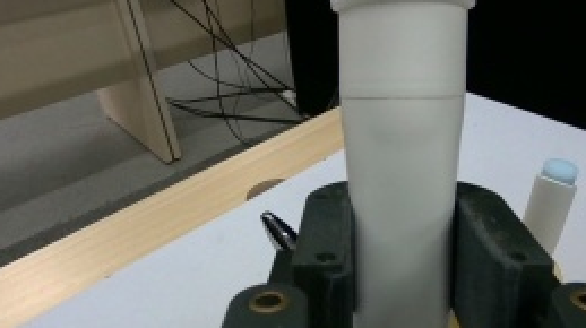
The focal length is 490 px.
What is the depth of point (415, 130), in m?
0.09
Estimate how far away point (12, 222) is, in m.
1.54
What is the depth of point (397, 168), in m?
0.09
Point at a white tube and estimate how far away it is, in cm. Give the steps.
Pixel: (555, 184)
Edges: (531, 198), (568, 209)
Apparent size = √((568 - 531)² + (209 - 198)²) = 39 px
Physical size ≈ 1.1 cm
Distance = focal length · physical size / apparent size = 490 · 1.1 / 39 = 13.8 cm
